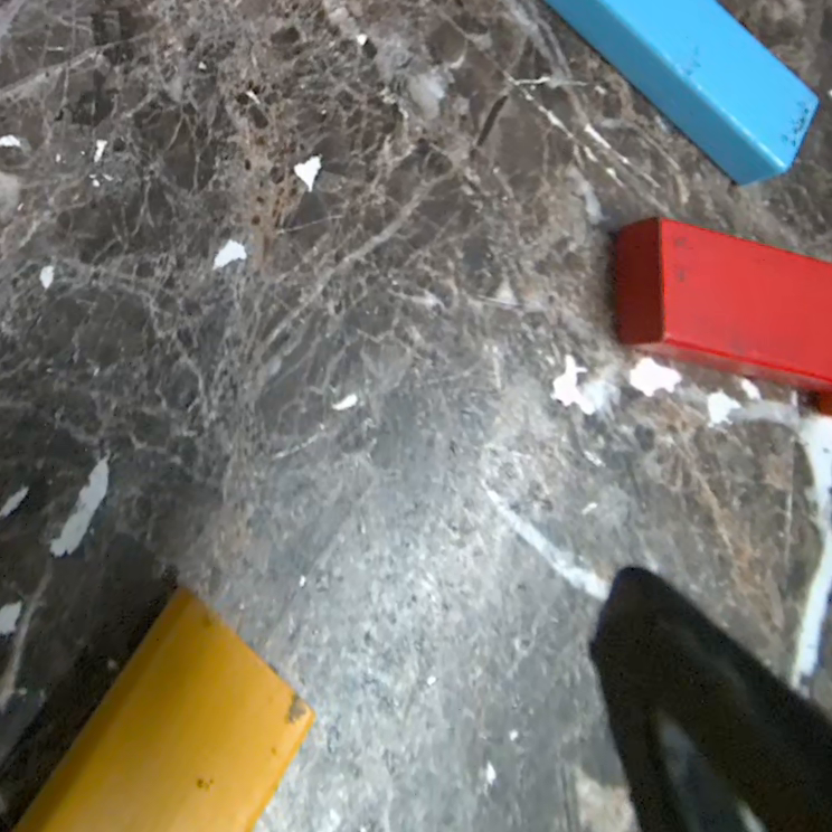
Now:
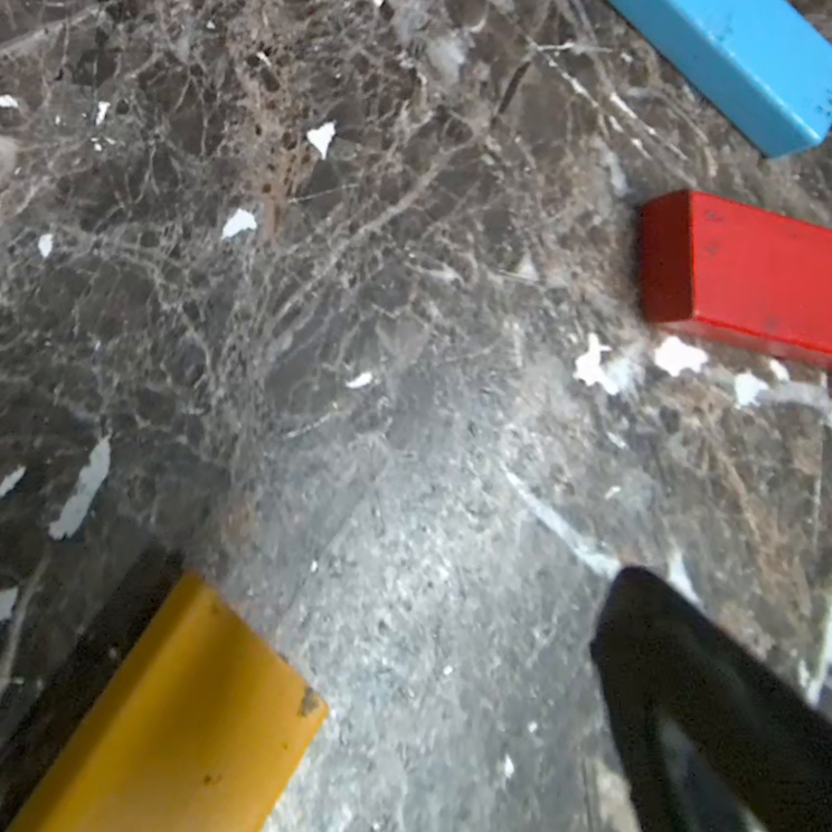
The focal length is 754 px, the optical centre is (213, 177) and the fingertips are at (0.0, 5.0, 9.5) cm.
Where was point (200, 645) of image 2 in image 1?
[192, 654]
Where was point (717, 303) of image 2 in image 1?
[686, 325]
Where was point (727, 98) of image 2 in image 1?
[696, 128]
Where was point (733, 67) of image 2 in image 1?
[700, 98]
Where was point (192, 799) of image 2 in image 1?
[186, 800]
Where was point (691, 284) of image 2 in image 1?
[661, 307]
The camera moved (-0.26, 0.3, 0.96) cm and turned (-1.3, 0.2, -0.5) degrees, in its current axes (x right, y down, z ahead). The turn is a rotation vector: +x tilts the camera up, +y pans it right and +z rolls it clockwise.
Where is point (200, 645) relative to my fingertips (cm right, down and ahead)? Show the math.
Match in image 1: (192, 654)
Lens distortion: small, but non-square pixels can throw off triangulation
Estimated depth ≈ 12.5 cm
Right of the camera ≈ -0.2 cm
Down from the camera ≈ 7.3 cm
Offset = (right, down, depth) - fingertips = (-0.2, 7.3, 12.5) - (0.0, 5.0, 9.5) = (-0.2, 2.3, 3.0) cm
Is that point where the fingertips would close? no
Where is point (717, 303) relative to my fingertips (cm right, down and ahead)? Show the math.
Match in image 1: (686, 325)
Lens distortion: small
Without the rotation = (686, 325) rotated by (1.3, -0.2, 0.5) degrees = (679, 311)
Shift in x = 679 - 717 = -38 px
Pixels from centre = 679 - 213 = 466 px
Depth = (focal length * move right - pixels from centre * move ahead) / shift = (754 * (-0.26) - 466 * 0.96) / (-38) = (-196.04 - 447.36) / (-38) = -643.4 / (-38) = 16.9 cm
Right of the camera = (x - centre x) * depth / focal length = (717 - 213) * 16.9 / 754 = 11.3 cm
Down from the camera = (y - centre y) * depth / focal length = (303 - 177) * 16.9 / 754 = 2.8 cm
Offset = (right, down, depth) - fingertips = (11.3, 2.8, 16.9) - (0.0, 5.0, 9.5) = (11.3, -2.2, 7.4) cm
Is that point where the fingertips would close? no
